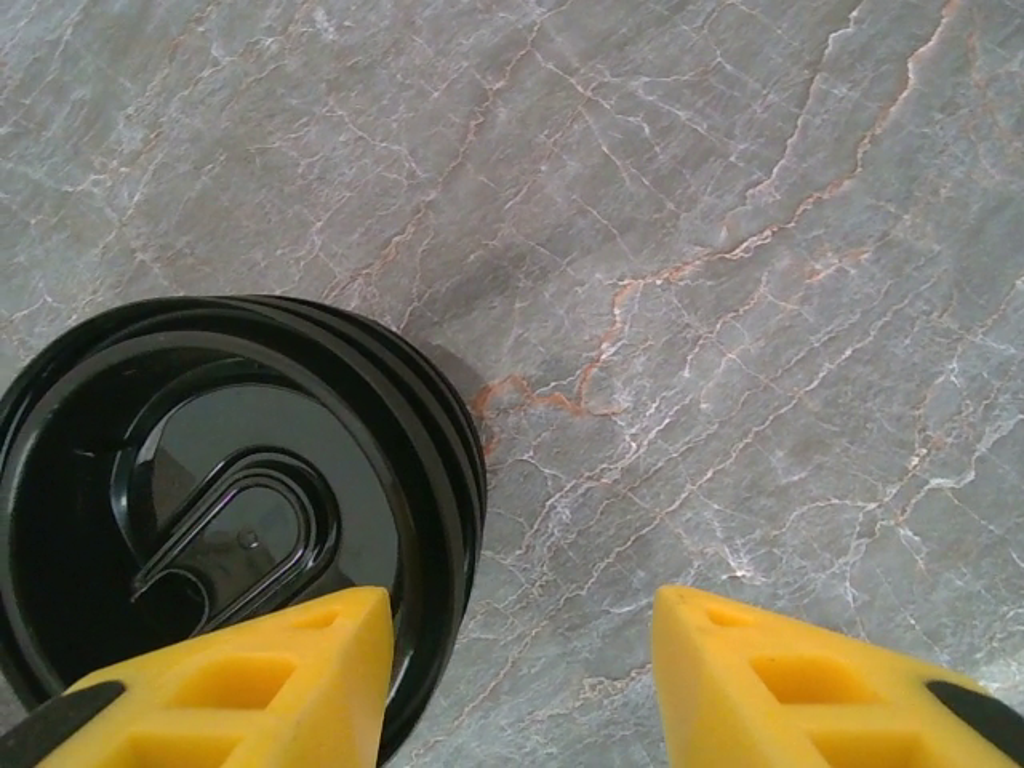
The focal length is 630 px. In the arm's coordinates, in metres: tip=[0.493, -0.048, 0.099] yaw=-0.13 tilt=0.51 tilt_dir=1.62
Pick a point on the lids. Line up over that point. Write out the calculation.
Lids: pixel (194, 482)
Where the gripper would land: (549, 520)
Gap right in the image ≈ -0.069 m
Gap up in the image ≈ 0.016 m
Image right, in the arm's axes = (cos(yaw), sin(yaw)) = (cos(-0.13), sin(-0.13)) = (0.992, -0.130)
Image up, in the arm's axes = (-sin(yaw), cos(yaw)) = (0.130, 0.992)
Move = gap right * image right + gap up * image up = -0.069 * (0.992, -0.130) + 0.016 * (0.130, 0.992) = (-0.066, 0.025) m
New position = tip + move = (0.493, -0.048) + (-0.066, 0.025) = (0.427, -0.023) m
Length of the move = sqrt((-0.066)^2 + 0.025^2) = 0.071 m
Already lined up (within 0.02 m)? 0.071 >= 0.02, so no
